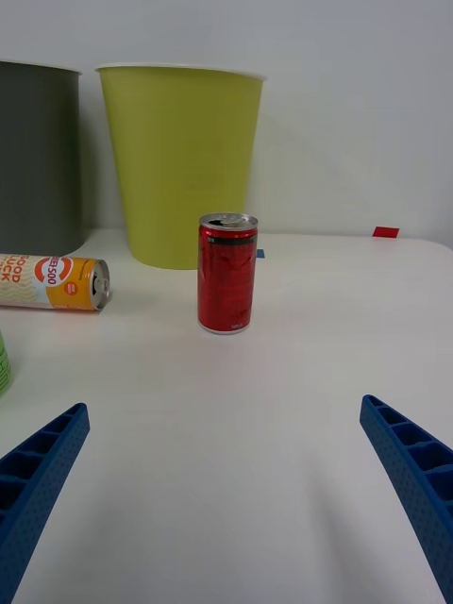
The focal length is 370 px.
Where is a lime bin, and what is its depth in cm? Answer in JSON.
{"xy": [179, 159], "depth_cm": 42.2}
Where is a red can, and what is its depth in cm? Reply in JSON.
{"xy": [226, 274], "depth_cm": 32.1}
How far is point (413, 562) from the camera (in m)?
0.18
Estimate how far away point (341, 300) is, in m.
0.43
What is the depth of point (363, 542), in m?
0.19
